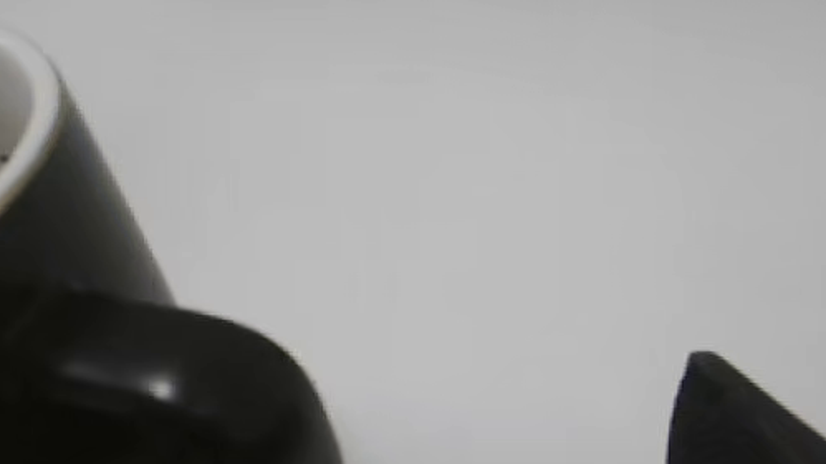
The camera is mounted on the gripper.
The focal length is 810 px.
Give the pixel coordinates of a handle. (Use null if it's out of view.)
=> (285, 428)
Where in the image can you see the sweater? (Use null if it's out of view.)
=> null
